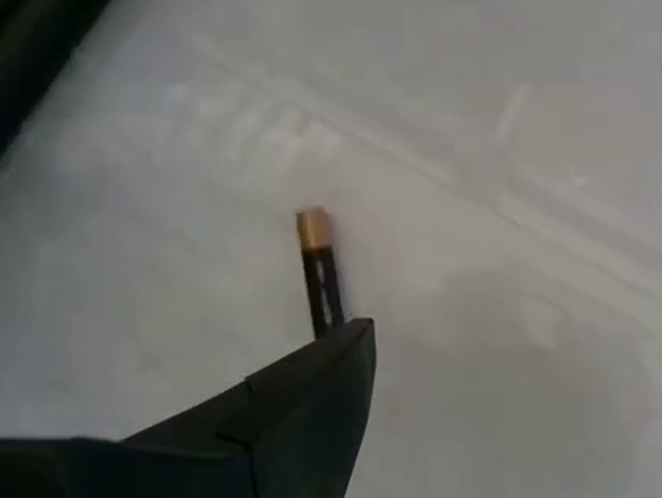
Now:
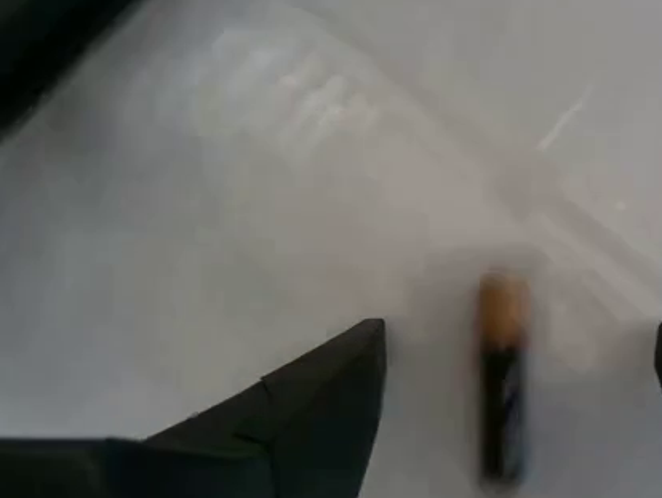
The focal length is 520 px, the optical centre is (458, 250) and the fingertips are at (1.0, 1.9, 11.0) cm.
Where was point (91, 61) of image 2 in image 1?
[33, 132]
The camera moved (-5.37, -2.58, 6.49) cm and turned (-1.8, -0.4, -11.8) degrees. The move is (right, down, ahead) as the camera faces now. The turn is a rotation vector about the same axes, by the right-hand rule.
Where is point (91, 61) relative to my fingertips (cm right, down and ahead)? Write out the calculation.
In image 1: (33, 132)
Lens distortion: too large to triangulate
Estimated depth ≈ 12.7 cm
Right of the camera ≈ -9.1 cm
Down from the camera ≈ -4.7 cm
Offset = (right, down, depth) − fingertips = (-9.1, -4.7, 12.7) − (1.0, 1.9, 11.0) = (-10.1, -6.6, 1.7) cm
Is that point where the fingertips would close? no
